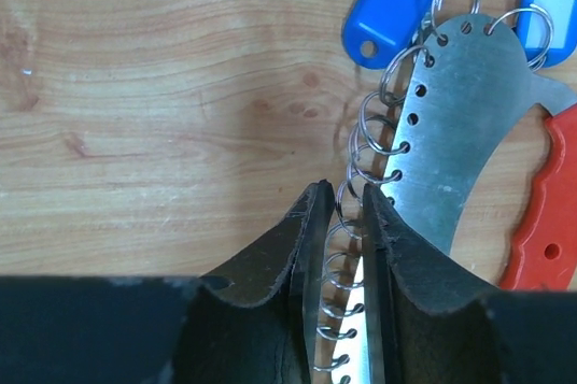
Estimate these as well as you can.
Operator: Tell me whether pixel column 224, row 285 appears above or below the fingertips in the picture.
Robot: Pixel column 224, row 285 appears below the fingertips in the picture.
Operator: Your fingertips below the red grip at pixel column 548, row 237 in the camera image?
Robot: No.
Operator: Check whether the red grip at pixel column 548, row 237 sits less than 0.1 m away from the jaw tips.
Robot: yes
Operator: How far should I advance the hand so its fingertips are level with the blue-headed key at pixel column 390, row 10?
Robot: 1.9 in more.
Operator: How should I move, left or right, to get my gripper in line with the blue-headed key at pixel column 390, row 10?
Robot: I'm going with right.
